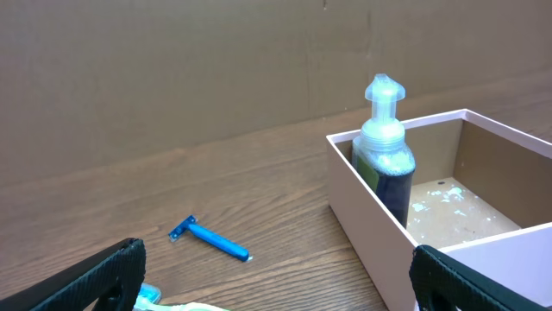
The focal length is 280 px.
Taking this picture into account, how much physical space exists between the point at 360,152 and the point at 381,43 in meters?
0.42

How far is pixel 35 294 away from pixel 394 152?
271 mm

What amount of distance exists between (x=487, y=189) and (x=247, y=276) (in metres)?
0.31

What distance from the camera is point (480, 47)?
0.68 metres

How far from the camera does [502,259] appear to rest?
18.4 centimetres

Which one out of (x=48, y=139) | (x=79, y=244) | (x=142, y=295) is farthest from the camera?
(x=48, y=139)

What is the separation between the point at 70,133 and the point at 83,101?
0.235 ft

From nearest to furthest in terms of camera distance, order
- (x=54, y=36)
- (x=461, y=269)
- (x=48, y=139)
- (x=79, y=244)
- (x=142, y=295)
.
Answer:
1. (x=461, y=269)
2. (x=142, y=295)
3. (x=79, y=244)
4. (x=54, y=36)
5. (x=48, y=139)

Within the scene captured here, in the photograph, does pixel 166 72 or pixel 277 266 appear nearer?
pixel 277 266

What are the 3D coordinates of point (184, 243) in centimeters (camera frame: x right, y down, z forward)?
(-11.7, 10.9, 35.2)

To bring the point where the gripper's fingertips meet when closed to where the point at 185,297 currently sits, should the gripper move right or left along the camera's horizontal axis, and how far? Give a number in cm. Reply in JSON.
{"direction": "left", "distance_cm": 9.3}

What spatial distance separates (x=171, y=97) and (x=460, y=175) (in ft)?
1.67

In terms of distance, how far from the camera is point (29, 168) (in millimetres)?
543

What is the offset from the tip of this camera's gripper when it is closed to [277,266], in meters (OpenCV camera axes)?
(0.001, 0.085, 0.207)

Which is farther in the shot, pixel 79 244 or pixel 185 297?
pixel 79 244

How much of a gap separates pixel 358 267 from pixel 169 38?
482 millimetres

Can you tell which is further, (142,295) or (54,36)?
(54,36)

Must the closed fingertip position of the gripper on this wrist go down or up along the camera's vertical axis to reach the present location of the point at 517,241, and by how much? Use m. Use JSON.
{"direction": "down", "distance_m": 0.021}

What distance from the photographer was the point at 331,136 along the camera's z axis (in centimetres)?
32.8

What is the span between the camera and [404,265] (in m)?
0.20

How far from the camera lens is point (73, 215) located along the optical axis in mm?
435

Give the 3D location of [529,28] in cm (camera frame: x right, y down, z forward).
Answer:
(62.7, -31.7, 69.1)

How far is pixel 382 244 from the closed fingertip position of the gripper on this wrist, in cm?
16.4

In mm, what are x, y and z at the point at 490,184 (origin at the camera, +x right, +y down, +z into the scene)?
(258, 34, 335)

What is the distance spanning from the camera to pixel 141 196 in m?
0.46

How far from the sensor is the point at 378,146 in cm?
27.4

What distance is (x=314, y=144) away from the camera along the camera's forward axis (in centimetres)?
53.6
